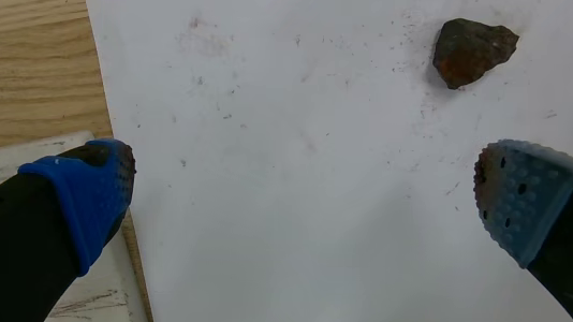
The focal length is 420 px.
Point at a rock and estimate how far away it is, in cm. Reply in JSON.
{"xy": [472, 52], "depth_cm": 15.2}
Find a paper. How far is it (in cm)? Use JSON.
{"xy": [331, 219], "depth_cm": 18.2}
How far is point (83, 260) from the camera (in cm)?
9.2
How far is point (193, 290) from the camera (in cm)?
19.1
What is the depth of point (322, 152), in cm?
17.7
